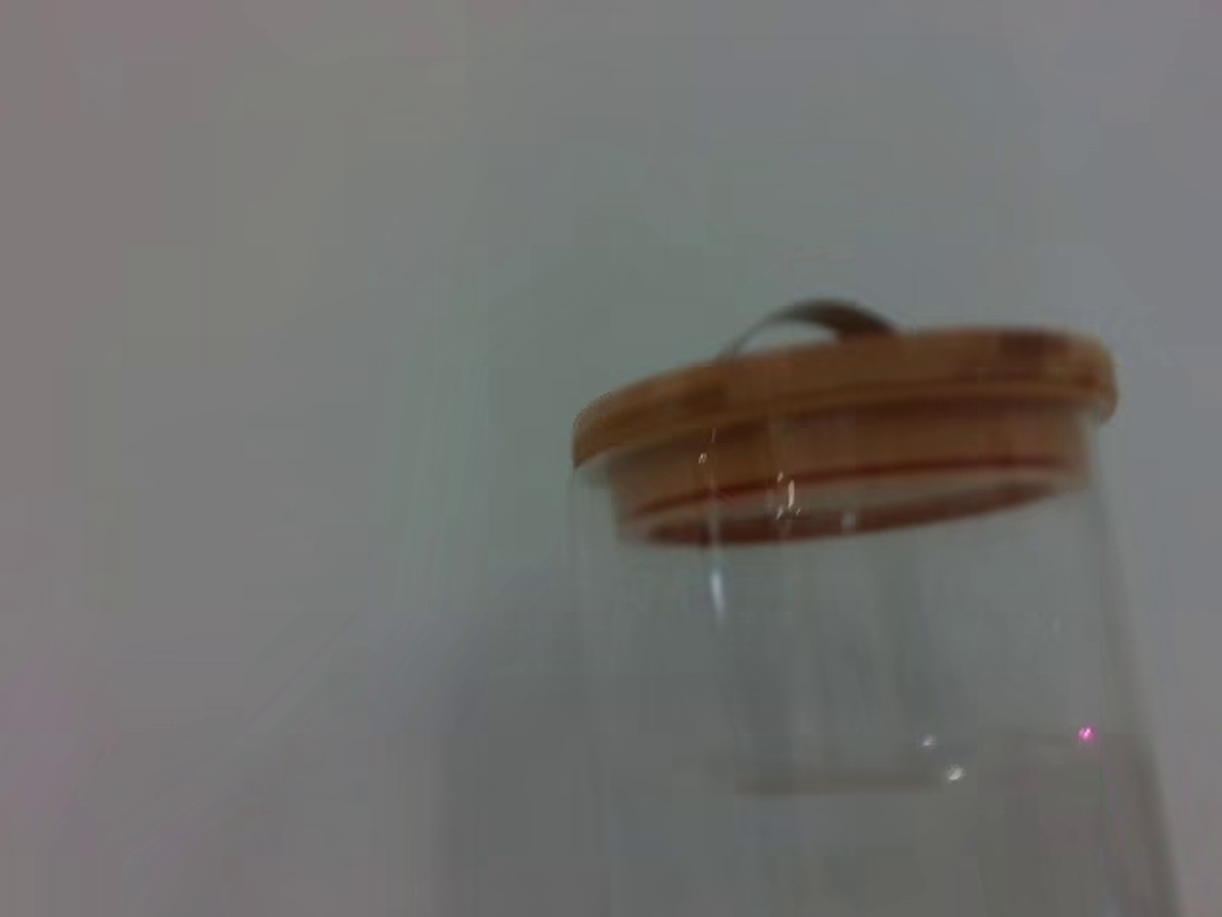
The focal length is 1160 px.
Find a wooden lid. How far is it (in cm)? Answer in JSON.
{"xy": [881, 428], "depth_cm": 26.6}
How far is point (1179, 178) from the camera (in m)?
0.493
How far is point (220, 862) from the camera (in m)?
0.399
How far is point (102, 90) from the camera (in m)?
0.455
